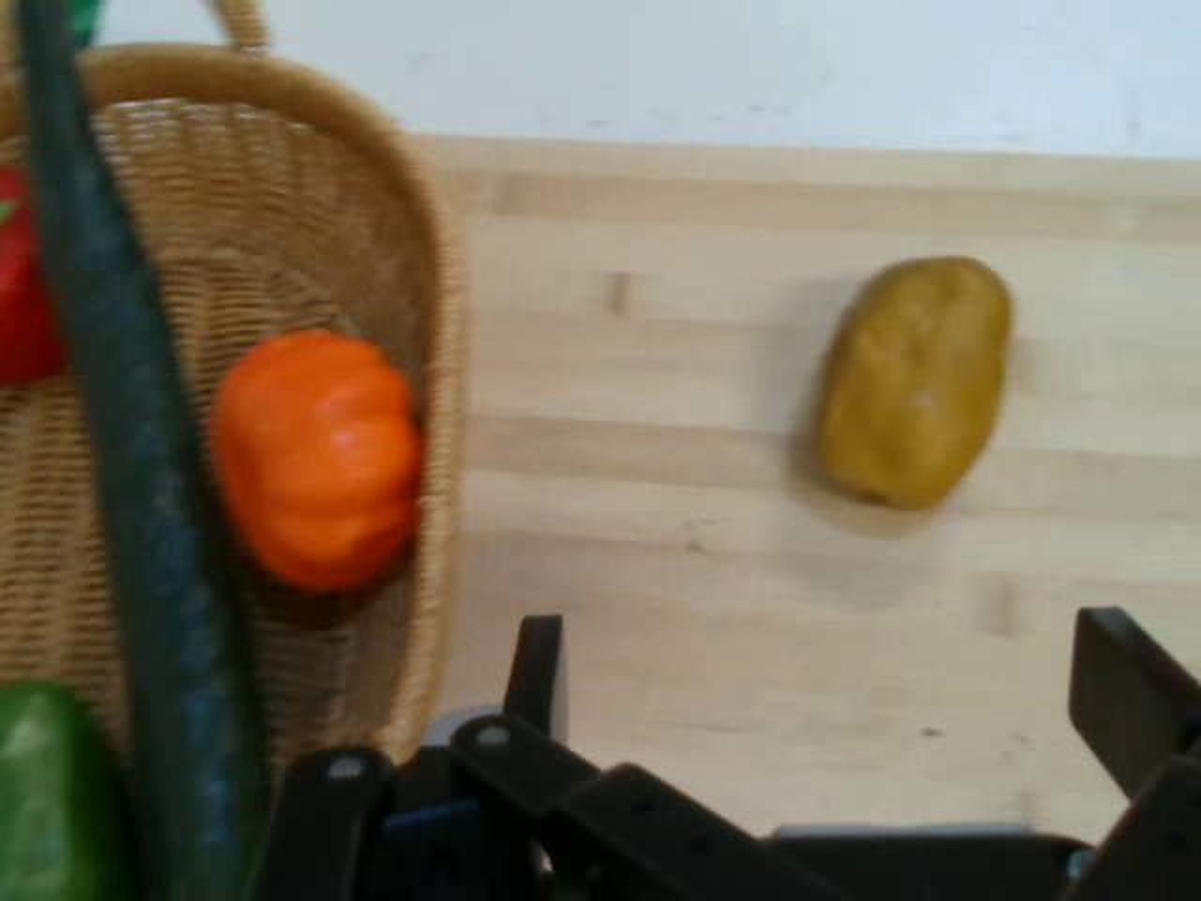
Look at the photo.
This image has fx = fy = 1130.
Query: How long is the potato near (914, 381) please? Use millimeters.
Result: 87 mm
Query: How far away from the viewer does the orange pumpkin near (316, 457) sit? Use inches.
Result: 13.4 in
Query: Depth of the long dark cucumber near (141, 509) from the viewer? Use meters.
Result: 0.360 m
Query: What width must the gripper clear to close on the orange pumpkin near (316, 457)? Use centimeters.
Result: 6.8 cm
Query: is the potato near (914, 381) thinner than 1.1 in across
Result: no
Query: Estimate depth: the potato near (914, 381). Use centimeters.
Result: 36.5 cm
